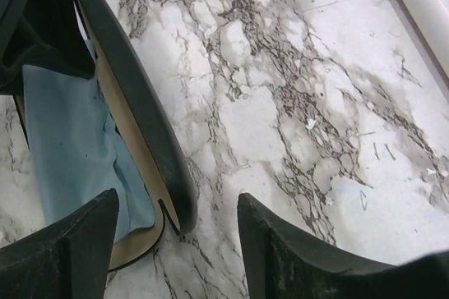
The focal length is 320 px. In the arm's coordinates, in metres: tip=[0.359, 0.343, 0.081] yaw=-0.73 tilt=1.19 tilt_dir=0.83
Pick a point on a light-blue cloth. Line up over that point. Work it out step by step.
Light-blue cloth: pixel (82, 158)
Spot straight below the gripper: (175, 201)
Offset right in the picture ≈ -0.060 m
Offset up in the picture ≈ 0.037 m
Picture right, in the arm's axes = (cos(yaw), sin(yaw)) = (cos(-0.73), sin(-0.73)) = (0.745, -0.667)
Picture up, in the arm's axes = (-sin(yaw), cos(yaw)) = (0.667, 0.745)
Move = offset right × picture right + offset up × picture up = -0.060 × (0.745, -0.667) + 0.037 × (0.667, 0.745) = (-0.020, 0.068) m
Goal = tip + move = (0.359, 0.343) + (-0.020, 0.068) = (0.339, 0.411) m
Distance to move = √((-0.020)² + 0.068²) = 0.071 m
Already lined up (within 0.02 m)? 0.071 ≥ 0.02, so no
